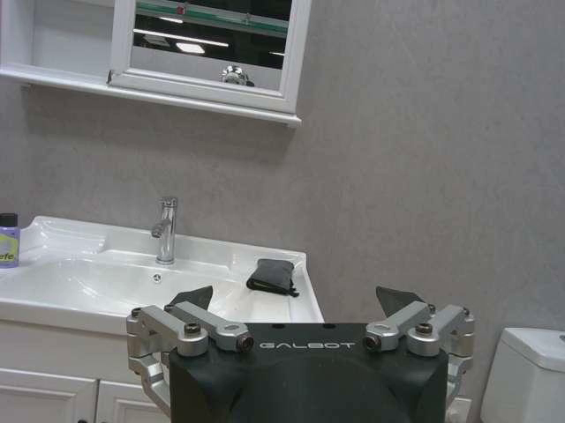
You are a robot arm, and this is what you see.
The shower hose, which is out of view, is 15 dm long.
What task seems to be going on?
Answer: The robot may be about to pick up or tidy something at the sink, though it isn't holding anything visible yet.
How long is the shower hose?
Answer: The shower hose is 15 dm long.
In this picture, how far from the camera is the spot at 273,194? [centimetres] Tell me briefly.
Answer: About 103.2 centimeters from the camera.
Please verify whether the lens is less than 200 centimeters from the spot at 206,218. Reply YES or NO.
Answer: YES
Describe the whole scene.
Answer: A white sink with a chrome faucet stands against a grey wall, with a purple bottle at its left and a dark pouch or folded cloth at its right. A white cabinet with a mirror hangs above it, and part of what looks like a toilet tank shows at the right edge. A black and silver robot gripper is in the foreground.
Let me know the depth of the spot at 336,285. [centimetres] Tell me briefly.
Answer: 107.3 centimeters, roughly.
Compare the depth of the spot at 391,256 and the dark towel at 272,276; which is closer to the camera? Tell me briefly.
Answer: The dark towel at 272,276, by the look of it.
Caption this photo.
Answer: A robot gripper faces a white bathroom sink beneath a mirrored wall cabinet.
